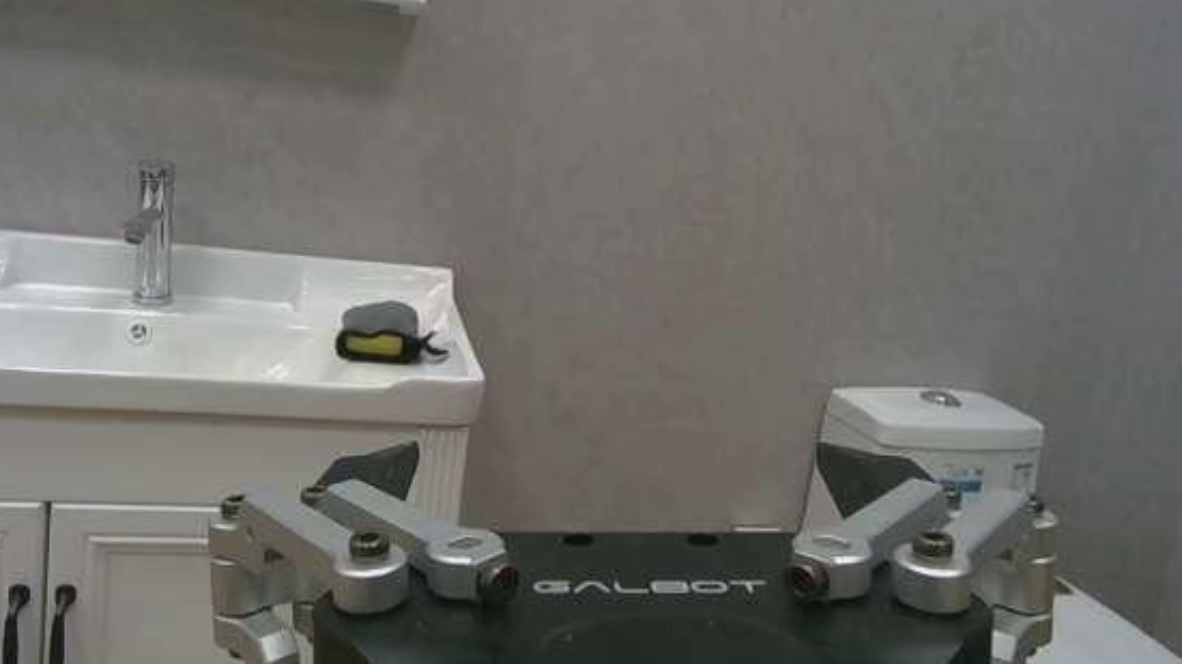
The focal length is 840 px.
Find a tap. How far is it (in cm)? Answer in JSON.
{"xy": [147, 228], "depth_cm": 108.7}
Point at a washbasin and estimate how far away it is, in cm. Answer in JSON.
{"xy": [22, 319], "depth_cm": 104.6}
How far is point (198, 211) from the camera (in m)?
1.19
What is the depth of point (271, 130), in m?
1.20
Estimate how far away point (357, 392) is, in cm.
82.3
